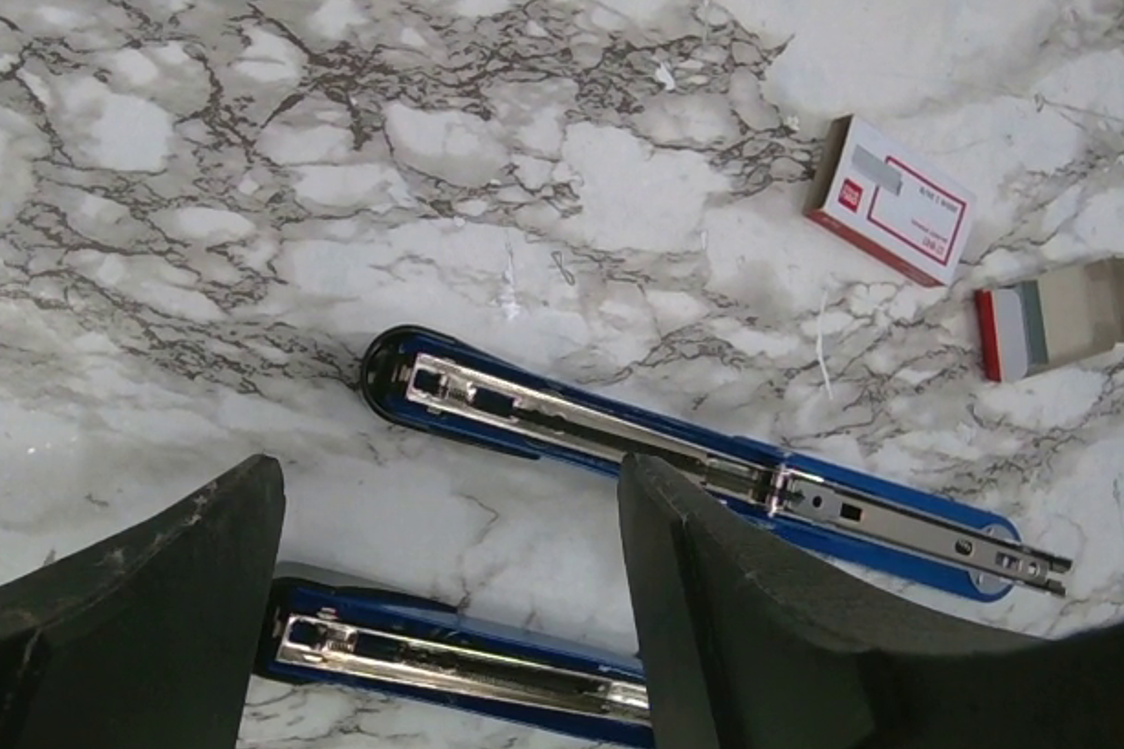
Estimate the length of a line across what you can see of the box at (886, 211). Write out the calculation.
Real span ≈ 4.3 cm
Endpoints: (863, 250), (920, 156)
Apparent span = √((920 - 863)² + (250 - 156)²) = 110 px
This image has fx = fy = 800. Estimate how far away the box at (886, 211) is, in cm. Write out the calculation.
Depth = focal length · real span / apparent span = 800 · 4.3 / 110 = 31.3 cm
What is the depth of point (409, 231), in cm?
24.2
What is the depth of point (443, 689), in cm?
22.2
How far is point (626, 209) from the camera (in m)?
0.267
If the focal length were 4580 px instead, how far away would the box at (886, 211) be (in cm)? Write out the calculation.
Depth = focal length · real span / apparent span = 4580 · 4.3 / 110 = 179.0 cm
